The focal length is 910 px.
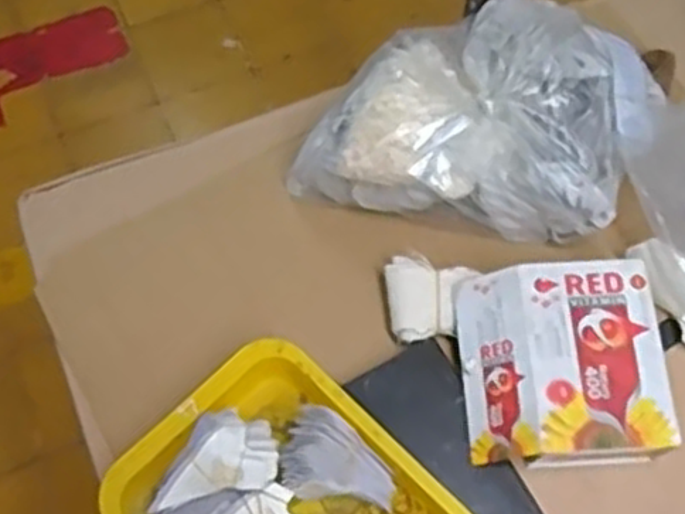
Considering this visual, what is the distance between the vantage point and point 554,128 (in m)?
0.79

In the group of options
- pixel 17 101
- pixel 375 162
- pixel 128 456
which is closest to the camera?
pixel 128 456

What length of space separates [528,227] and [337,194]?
0.569 ft

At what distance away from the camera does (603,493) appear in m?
0.75

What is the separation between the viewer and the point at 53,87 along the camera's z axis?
164.9 centimetres

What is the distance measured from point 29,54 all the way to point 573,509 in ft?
4.36

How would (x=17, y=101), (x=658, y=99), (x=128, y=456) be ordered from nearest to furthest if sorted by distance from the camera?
(x=128, y=456)
(x=658, y=99)
(x=17, y=101)

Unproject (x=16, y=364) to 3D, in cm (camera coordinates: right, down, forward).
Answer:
(-53.0, 17.5, 147.2)

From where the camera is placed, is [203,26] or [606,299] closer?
[606,299]

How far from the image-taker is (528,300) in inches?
29.07

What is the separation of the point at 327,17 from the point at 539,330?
1.17 meters

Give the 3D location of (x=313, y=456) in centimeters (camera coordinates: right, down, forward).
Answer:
(-2.1, 14.7, 67.3)

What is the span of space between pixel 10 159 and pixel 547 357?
119.0 centimetres

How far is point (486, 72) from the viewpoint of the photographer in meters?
0.77

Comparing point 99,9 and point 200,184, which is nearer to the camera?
point 200,184

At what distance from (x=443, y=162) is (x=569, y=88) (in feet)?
0.46

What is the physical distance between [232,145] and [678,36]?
17.68 inches

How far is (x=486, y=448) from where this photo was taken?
0.72 m

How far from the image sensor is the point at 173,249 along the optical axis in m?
0.82

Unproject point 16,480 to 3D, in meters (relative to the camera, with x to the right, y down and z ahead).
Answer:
(-0.519, 0.356, 1.442)

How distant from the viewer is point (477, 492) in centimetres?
72.3

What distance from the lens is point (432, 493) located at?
686 millimetres

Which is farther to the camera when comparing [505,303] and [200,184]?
[200,184]
